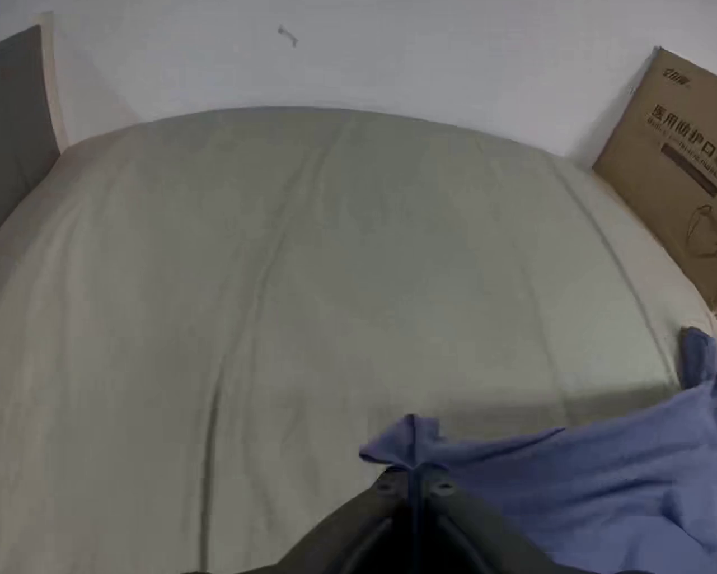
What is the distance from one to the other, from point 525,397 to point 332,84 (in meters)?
0.709

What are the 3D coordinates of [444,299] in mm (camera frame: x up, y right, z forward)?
(-11, 80, 288)

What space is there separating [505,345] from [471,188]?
291 mm

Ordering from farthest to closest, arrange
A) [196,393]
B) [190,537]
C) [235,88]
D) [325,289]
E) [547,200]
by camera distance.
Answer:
[235,88], [547,200], [325,289], [196,393], [190,537]

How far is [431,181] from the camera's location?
45.2cm

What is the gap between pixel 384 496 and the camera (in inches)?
3.17

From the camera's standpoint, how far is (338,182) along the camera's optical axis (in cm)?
41.4

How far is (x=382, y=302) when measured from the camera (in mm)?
277

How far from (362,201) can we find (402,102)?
0.447m

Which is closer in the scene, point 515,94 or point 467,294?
point 467,294

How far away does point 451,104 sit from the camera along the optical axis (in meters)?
0.680

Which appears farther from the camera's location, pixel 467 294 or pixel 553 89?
pixel 553 89

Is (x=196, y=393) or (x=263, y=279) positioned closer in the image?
(x=196, y=393)

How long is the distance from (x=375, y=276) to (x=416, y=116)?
22.82 inches

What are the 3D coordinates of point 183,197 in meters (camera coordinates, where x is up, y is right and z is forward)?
(0.120, -0.225, 0.368)

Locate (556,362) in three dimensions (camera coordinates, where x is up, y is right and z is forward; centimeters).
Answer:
(-6.7, 18.3, 25.1)

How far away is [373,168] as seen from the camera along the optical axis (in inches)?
18.00

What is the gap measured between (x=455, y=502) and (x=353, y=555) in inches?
1.32

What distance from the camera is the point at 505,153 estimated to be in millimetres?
633

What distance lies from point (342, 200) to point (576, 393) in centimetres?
33.2

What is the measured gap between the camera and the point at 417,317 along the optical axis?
0.270 metres

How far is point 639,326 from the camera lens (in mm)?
306

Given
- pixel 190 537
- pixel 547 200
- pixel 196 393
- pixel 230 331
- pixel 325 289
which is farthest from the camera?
pixel 547 200
